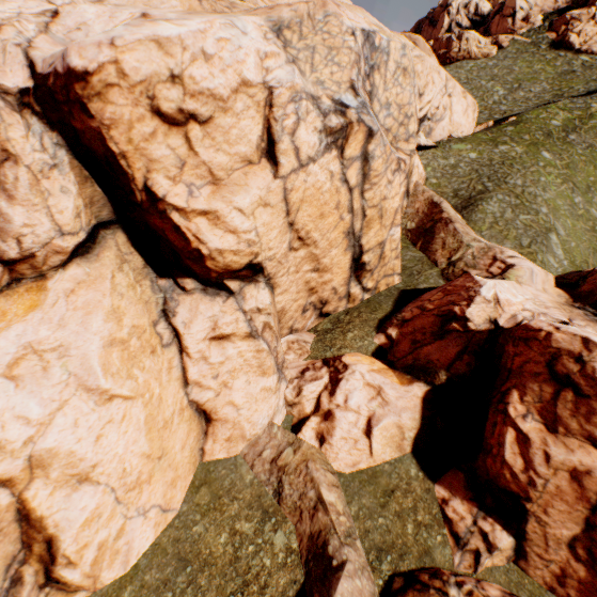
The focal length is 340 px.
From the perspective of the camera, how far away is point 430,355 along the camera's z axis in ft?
57.2

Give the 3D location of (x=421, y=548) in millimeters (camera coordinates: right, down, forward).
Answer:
(4498, 9072, 12638)

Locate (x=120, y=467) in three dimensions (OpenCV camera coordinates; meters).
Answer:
(-6.04, 5.71, 12.09)

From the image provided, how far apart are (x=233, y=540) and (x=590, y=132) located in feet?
160

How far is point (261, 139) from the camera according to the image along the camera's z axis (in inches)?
527

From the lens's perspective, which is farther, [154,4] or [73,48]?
[154,4]

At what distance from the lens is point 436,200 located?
28.1 m

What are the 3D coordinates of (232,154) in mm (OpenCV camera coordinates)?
(-2544, -5611, 13144)

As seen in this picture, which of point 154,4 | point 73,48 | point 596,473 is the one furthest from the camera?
point 154,4

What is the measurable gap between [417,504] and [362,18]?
2321 centimetres

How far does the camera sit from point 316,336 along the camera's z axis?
2038cm

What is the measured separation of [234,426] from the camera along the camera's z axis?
601 inches

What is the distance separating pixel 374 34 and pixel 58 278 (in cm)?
1745

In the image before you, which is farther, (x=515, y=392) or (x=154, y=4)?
(x=154, y=4)

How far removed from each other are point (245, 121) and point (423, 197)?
67.0 feet

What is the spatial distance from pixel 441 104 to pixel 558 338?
31.7 metres

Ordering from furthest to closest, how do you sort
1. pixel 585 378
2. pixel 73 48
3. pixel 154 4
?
1. pixel 154 4
2. pixel 585 378
3. pixel 73 48

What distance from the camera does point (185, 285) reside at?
15075 millimetres

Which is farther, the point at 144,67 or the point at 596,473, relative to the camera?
the point at 596,473

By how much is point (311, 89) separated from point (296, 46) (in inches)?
82.3

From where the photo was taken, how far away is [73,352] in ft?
39.4

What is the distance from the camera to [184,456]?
14182mm

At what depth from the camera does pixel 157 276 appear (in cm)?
1550
